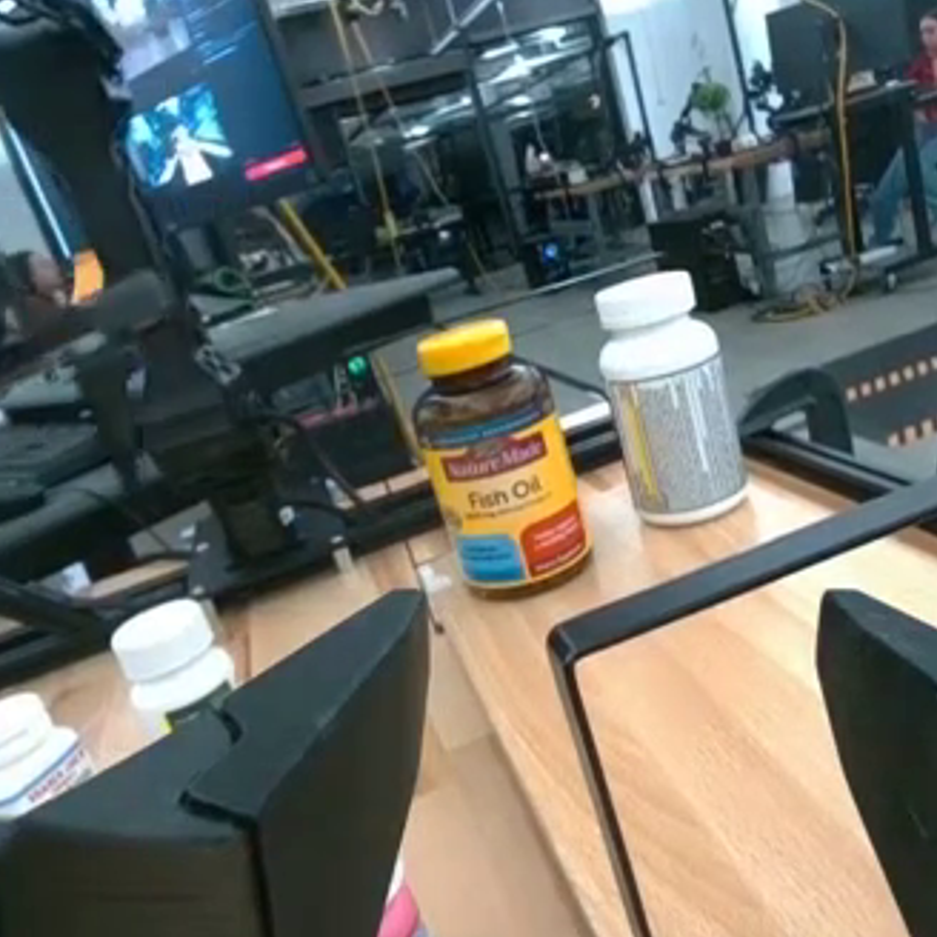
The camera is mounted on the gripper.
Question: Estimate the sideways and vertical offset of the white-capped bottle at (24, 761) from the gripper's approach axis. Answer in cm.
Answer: 17.3 centimetres left, 13.0 centimetres down

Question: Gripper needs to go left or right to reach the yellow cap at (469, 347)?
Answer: left

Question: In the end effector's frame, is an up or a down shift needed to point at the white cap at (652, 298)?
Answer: down

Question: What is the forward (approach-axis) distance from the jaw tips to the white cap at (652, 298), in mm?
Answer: roughly 402 millimetres

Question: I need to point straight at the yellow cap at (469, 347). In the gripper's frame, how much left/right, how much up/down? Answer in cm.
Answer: 5.1 centimetres left, 5.3 centimetres down

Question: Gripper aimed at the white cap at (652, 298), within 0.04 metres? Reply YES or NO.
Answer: NO

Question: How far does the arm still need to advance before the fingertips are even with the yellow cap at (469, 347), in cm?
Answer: roughly 35.7 centimetres

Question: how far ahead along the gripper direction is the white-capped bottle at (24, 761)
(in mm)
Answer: roughly 136 millimetres

